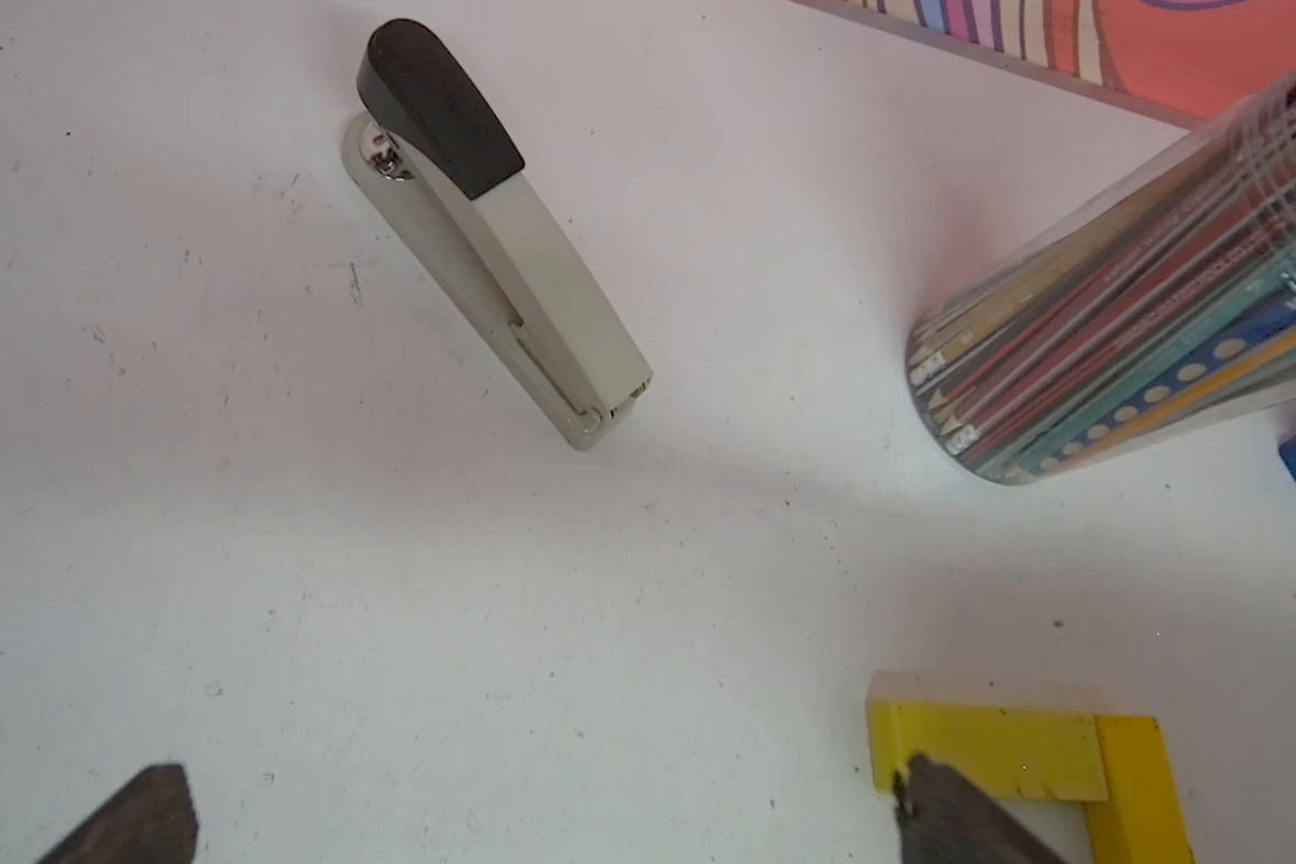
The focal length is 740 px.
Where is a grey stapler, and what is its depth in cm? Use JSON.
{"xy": [437, 165], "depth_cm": 24.2}
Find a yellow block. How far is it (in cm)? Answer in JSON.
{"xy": [1133, 826], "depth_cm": 26.3}
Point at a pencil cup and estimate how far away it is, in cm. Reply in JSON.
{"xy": [1199, 298], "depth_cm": 22.0}
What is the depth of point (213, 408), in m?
0.245
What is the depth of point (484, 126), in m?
0.243
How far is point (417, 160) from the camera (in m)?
0.253
